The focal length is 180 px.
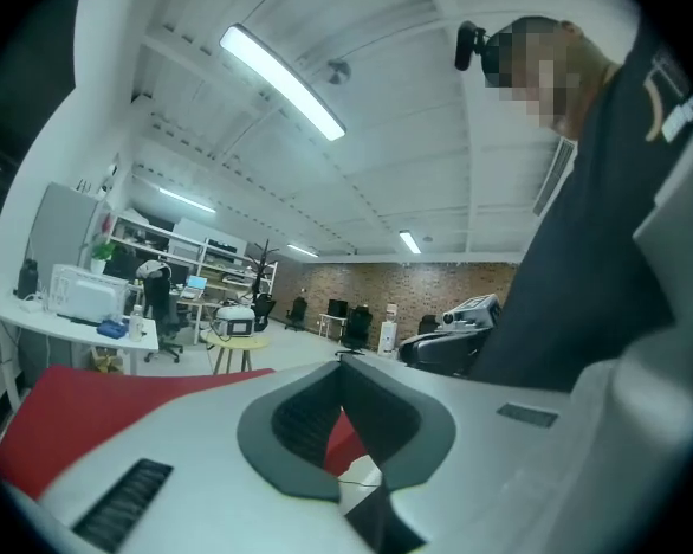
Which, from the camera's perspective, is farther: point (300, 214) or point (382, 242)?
point (382, 242)

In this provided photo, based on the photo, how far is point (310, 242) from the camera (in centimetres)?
526.4

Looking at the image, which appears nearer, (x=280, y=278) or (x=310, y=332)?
(x=310, y=332)

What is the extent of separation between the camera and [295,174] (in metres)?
2.474

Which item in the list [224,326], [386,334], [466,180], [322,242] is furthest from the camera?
[322,242]

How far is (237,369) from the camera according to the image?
1.935 metres

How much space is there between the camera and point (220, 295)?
4.054 metres

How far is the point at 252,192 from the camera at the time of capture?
9.005 ft

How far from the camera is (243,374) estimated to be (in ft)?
2.405

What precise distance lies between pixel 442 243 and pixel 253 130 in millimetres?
4388

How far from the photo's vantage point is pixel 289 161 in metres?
2.195

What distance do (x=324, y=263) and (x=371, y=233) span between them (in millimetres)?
2258

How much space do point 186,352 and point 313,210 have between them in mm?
3398

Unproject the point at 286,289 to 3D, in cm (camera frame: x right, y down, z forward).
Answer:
(-222.4, 47.2, 643.5)

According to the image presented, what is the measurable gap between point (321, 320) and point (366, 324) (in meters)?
1.878

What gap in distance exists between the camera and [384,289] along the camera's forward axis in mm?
4784

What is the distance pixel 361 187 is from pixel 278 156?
4.317ft

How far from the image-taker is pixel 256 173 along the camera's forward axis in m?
2.457

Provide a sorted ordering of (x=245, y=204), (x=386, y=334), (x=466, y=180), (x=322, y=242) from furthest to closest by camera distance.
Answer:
(x=322, y=242)
(x=386, y=334)
(x=245, y=204)
(x=466, y=180)

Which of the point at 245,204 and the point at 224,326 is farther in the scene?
the point at 245,204

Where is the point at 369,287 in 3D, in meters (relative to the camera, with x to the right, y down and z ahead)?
(0.653, 0.286, 5.021)

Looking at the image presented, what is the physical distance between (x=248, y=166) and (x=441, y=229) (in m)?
3.796

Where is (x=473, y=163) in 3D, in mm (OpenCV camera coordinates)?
(1397, -1216, 1513)
